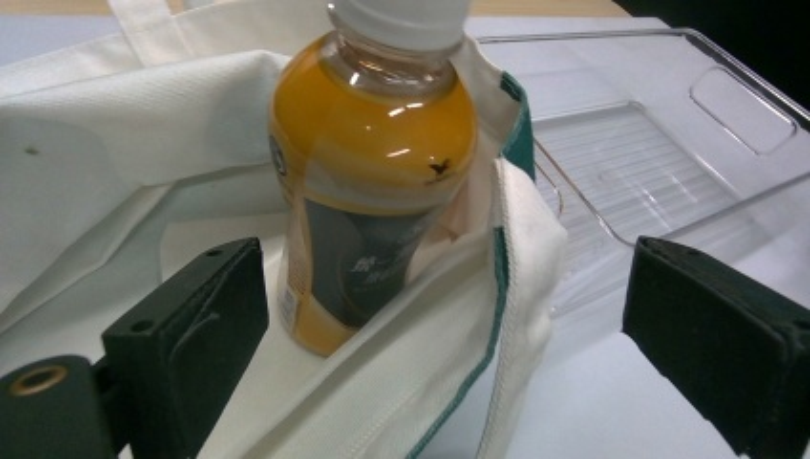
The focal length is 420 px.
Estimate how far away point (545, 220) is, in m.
0.122
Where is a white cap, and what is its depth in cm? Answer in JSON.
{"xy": [409, 23], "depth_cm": 8.4}
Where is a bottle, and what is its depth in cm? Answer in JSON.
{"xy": [373, 111], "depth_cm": 9.7}
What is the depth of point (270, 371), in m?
0.185
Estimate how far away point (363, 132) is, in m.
0.098
